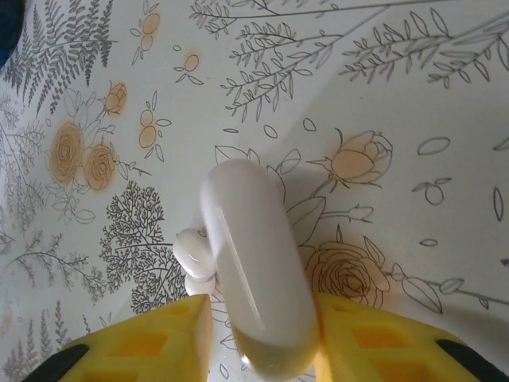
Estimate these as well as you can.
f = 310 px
Say whether the glossy white earbud @ (192, 253) is more than 4cm off the line the gripper points along.

No

Would a 5cm forward shift leave the gripper's fingertips beyond the glossy white earbud @ (192, 253)?

Yes

